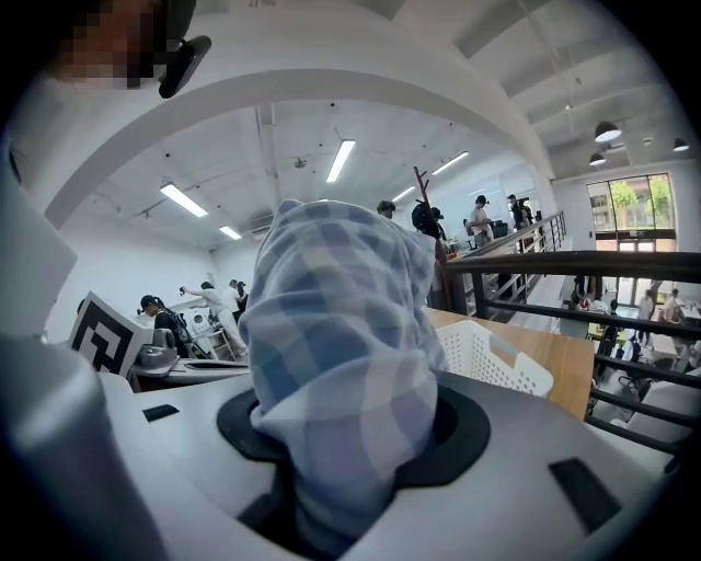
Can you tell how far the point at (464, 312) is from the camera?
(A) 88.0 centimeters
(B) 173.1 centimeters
A
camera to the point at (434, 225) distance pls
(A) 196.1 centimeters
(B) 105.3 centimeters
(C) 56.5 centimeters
B
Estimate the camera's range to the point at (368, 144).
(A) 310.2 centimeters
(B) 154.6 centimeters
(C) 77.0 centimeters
A
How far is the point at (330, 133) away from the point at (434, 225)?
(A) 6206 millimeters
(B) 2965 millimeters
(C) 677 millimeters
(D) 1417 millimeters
B
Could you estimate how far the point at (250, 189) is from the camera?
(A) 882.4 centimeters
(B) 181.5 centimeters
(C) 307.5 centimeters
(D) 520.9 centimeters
C
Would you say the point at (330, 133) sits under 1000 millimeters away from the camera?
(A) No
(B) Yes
A
